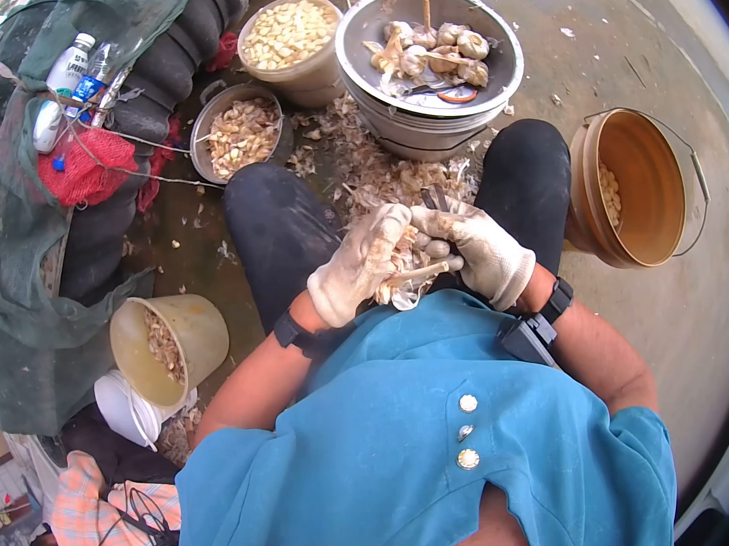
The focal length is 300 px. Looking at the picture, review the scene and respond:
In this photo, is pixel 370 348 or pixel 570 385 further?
pixel 370 348

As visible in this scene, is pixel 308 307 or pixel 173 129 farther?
pixel 173 129

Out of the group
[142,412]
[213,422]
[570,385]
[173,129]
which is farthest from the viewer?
[173,129]

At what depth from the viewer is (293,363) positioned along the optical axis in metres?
0.295

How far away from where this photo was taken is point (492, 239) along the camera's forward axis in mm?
265

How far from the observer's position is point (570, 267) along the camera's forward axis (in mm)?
753

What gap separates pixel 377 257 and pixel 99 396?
104.3 centimetres

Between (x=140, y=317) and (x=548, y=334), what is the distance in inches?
38.87

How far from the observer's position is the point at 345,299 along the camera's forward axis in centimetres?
28.7

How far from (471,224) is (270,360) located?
0.789 ft

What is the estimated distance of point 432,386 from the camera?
0.231 m

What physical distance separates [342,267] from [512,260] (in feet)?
0.530

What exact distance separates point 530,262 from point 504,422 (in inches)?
5.80

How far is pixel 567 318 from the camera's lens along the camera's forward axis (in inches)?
9.68

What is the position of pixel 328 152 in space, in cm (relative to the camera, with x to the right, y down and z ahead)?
(-9.4, -33.4, 78.3)

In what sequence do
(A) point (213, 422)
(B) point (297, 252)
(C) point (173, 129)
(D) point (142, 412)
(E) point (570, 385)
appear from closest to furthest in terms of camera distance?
(E) point (570, 385) < (A) point (213, 422) < (B) point (297, 252) < (D) point (142, 412) < (C) point (173, 129)

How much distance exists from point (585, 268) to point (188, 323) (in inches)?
45.30

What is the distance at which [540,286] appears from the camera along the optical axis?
25.6cm

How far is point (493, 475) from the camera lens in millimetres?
140

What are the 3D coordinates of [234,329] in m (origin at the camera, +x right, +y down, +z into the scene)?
(-0.408, 0.180, 0.882)

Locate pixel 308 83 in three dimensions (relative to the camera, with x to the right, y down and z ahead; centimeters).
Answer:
(-12.2, -44.6, 60.0)

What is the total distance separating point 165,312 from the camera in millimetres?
641

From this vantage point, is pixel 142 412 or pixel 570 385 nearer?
pixel 570 385
